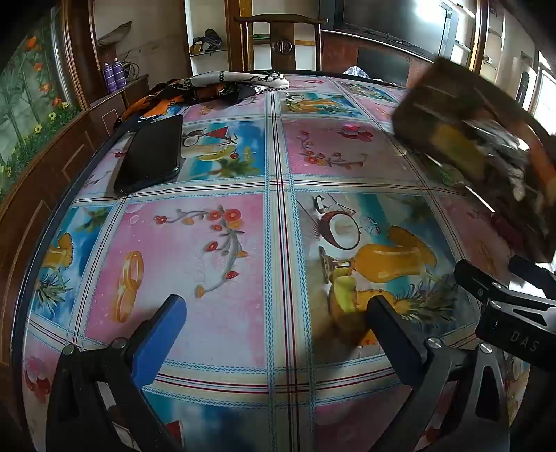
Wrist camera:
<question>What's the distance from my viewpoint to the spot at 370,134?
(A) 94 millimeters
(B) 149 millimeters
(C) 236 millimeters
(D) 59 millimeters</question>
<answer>(C) 236 millimeters</answer>
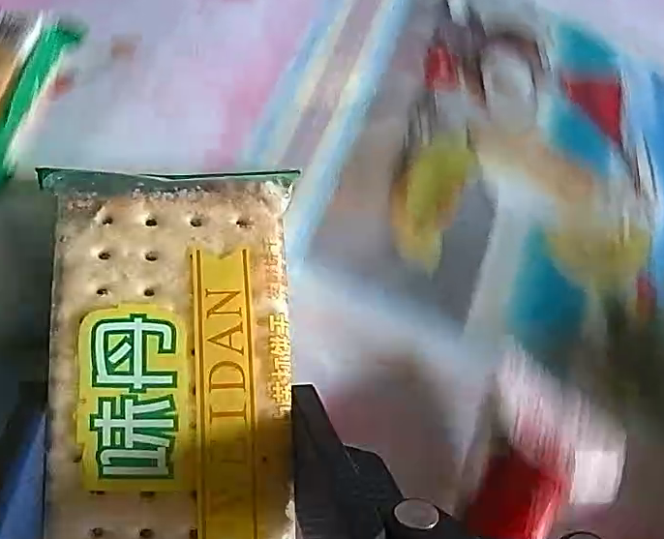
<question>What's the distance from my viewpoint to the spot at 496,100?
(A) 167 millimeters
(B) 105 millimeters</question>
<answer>(A) 167 millimeters</answer>
